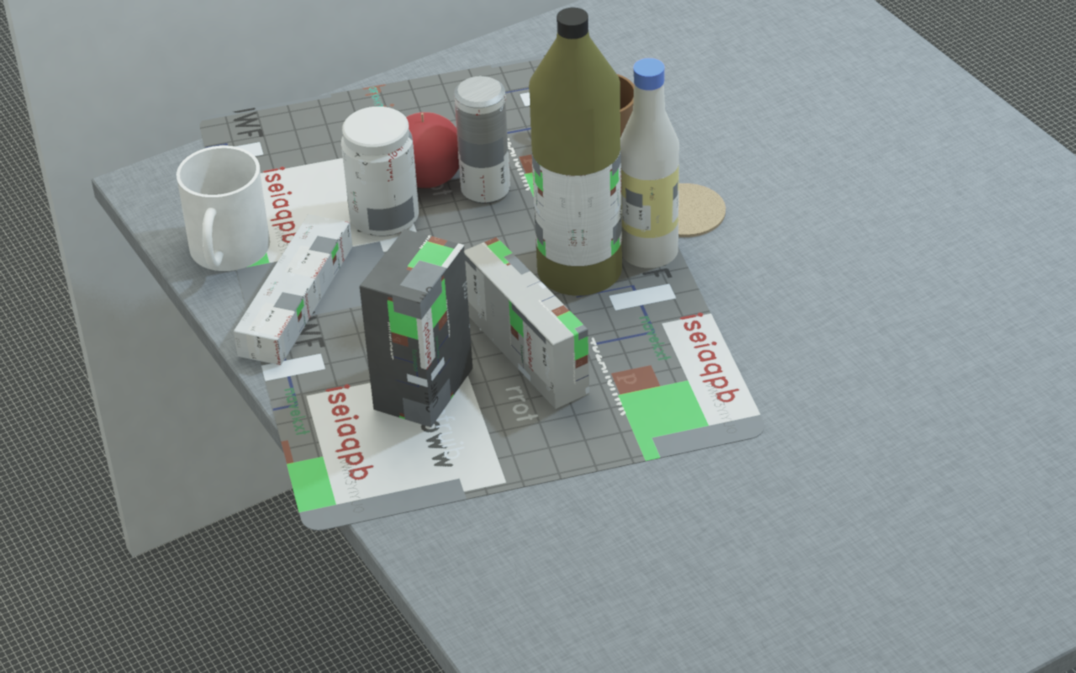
What's the as-the-crow-flies distance from the bottle at (576,162) to the box at (527,323) (feet)?
Answer: ~0.5 feet
What's the z-distance of the box at (527,323) from the camera (feet)?
Answer: ~7.2 feet
The surface at (69,73) vs the surface at (397,371), which is nearer the lens?
Answer: the surface at (397,371)
How far from the camera would you say the bottle at (576,162) is (feet)?
Answer: ~7.3 feet
How much distance separates the camera from the mug at (224,208) (feet)?
Answer: ~7.6 feet
Let me know the depth of the surface at (485,472). Answer in feet.
Answer: ~7.1 feet
